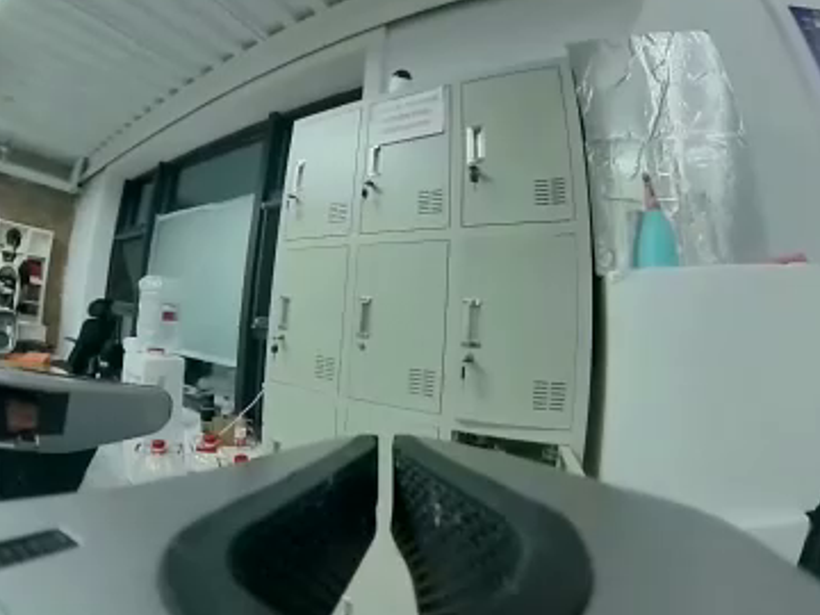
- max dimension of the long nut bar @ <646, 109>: long nut bar not found
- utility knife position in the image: utility knife not visible
